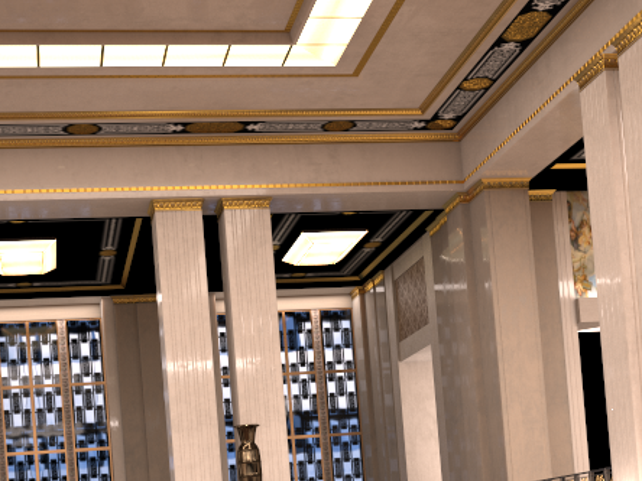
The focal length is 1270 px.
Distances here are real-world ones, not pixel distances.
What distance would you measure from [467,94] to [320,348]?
9400 millimetres

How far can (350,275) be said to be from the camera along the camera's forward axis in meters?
26.4

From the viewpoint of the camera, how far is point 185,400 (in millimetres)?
18766

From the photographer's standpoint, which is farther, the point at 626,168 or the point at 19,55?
the point at 19,55

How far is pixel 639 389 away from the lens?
14.4 metres

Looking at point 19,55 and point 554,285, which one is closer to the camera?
point 19,55

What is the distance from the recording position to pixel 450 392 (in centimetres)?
2141

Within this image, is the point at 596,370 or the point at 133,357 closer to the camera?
the point at 133,357

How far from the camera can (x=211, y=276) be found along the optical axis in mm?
24714

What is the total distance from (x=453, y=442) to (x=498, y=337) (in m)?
2.80

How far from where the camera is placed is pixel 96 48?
1638 centimetres

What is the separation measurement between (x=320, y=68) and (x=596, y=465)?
13661mm

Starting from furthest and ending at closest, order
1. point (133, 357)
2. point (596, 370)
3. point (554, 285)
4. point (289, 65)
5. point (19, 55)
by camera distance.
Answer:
point (596, 370), point (133, 357), point (554, 285), point (289, 65), point (19, 55)

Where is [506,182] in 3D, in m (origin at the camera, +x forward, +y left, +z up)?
(19.88, -2.80, 0.83)

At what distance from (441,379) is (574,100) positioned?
6.67 metres

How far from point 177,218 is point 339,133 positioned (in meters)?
2.78

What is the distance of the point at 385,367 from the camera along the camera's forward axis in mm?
25407

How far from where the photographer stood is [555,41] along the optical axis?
1686 centimetres

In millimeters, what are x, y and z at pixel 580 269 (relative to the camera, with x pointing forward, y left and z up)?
(20636, -4112, -472)

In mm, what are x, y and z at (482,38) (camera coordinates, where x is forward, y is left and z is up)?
(16982, -2023, 2478)

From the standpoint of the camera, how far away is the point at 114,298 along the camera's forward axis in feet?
84.3

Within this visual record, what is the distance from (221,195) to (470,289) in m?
4.10

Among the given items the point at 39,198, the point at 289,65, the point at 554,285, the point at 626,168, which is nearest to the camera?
the point at 626,168
